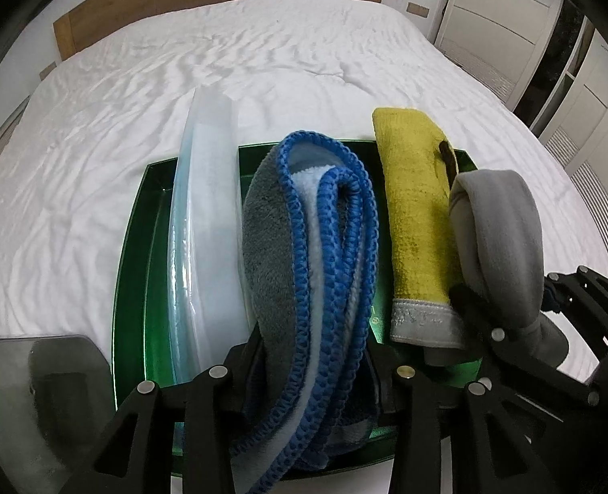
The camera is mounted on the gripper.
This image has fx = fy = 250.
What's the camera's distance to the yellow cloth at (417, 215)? 13.2 cm
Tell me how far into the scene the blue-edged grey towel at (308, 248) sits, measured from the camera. 7.2 cm
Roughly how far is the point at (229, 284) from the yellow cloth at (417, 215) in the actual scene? 11.0 cm
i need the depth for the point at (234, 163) 14.9 cm
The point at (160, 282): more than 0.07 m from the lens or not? yep
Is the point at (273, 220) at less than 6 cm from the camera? nope
